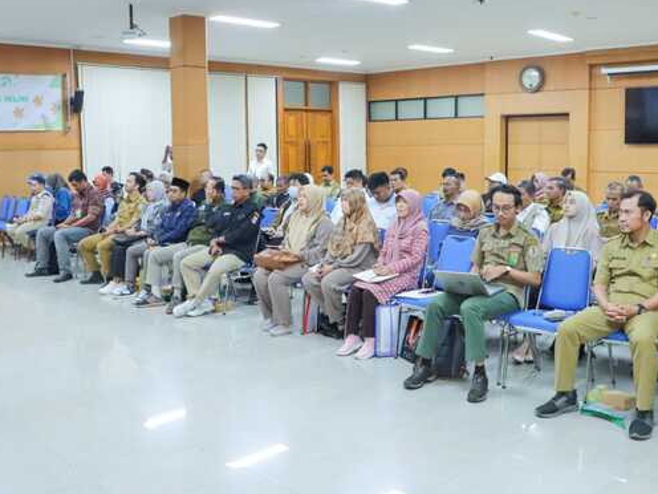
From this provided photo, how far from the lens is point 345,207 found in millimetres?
5659

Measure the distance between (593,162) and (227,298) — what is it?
883 centimetres

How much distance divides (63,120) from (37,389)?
28.9 ft

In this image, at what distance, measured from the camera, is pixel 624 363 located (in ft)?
16.2

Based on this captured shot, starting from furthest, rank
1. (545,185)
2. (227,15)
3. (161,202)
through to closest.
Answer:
(227,15) → (161,202) → (545,185)

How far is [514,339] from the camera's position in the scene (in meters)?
5.65

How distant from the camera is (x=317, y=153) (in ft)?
53.7

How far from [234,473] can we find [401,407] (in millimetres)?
1194

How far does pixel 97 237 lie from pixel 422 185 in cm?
950

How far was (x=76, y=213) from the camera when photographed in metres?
8.96

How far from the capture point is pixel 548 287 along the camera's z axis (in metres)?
4.61

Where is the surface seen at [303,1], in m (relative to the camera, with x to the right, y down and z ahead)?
(-0.30, -2.89, 8.76)

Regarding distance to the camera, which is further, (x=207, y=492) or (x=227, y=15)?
(x=227, y=15)

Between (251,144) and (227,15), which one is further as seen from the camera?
(251,144)

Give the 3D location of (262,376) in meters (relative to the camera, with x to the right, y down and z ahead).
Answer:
(-0.44, 0.85, 4.90)

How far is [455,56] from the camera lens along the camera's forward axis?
14.0 metres

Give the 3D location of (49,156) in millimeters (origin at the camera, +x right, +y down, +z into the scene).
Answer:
(-4628, -1509, 12480)

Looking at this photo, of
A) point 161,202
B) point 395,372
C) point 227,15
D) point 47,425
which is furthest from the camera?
point 227,15

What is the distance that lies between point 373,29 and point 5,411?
8115 mm

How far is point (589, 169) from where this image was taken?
44.0 feet

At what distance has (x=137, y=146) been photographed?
13.4 m

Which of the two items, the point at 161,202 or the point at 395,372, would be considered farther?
the point at 161,202

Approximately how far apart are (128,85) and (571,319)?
10.9m
